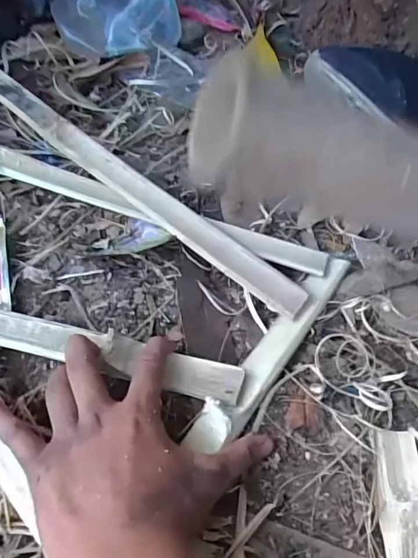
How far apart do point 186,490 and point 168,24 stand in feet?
1.90

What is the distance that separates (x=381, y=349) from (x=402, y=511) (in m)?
0.13

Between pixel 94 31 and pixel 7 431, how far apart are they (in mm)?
499

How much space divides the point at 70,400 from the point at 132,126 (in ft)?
1.15

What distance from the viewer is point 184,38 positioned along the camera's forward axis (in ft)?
1.98

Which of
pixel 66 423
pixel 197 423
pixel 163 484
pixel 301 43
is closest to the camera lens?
pixel 163 484

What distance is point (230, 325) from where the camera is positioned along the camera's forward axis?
365 millimetres

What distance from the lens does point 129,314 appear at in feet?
1.20

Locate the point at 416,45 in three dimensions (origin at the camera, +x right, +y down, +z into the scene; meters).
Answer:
(0.204, -0.228, 0.433)

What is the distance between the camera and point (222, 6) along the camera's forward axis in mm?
610

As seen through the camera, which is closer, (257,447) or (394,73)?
(257,447)

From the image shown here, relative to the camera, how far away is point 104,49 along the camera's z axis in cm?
57.8

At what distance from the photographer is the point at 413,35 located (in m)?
0.43

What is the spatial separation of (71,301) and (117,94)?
12.45 inches

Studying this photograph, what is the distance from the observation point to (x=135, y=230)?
42.3 cm

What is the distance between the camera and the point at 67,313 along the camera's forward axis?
36.9 cm

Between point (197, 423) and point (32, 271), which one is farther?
point (32, 271)

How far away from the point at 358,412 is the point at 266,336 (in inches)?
3.46

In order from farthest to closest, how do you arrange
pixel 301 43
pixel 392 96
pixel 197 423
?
pixel 301 43, pixel 392 96, pixel 197 423

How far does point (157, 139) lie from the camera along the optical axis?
20.12 inches

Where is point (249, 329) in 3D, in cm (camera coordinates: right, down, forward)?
(3.4, 4.2, 36.4)

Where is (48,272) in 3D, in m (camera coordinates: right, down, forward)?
(-0.140, -0.005, 0.399)

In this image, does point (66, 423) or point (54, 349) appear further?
point (54, 349)
